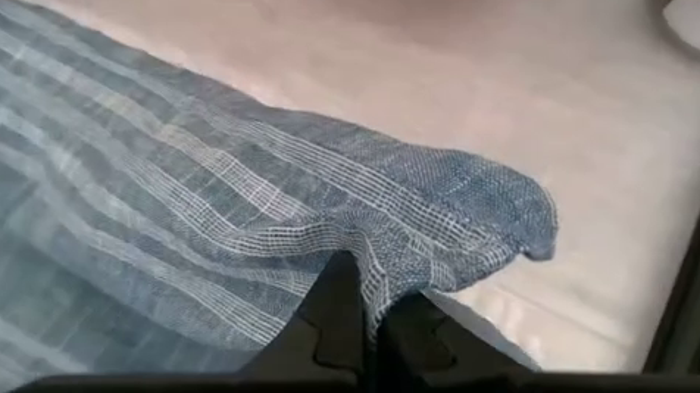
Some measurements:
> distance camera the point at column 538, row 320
251 mm
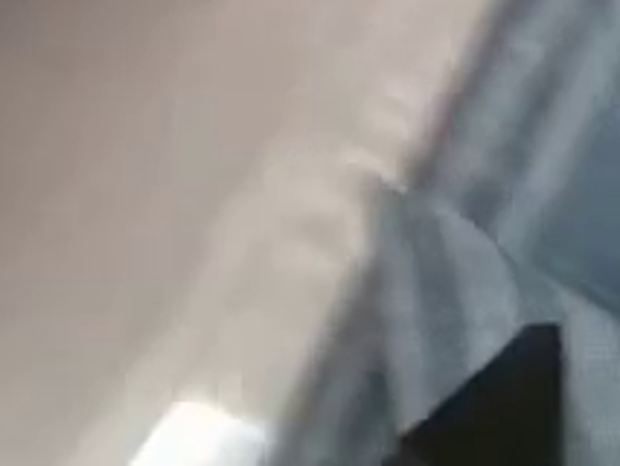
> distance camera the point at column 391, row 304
193 mm
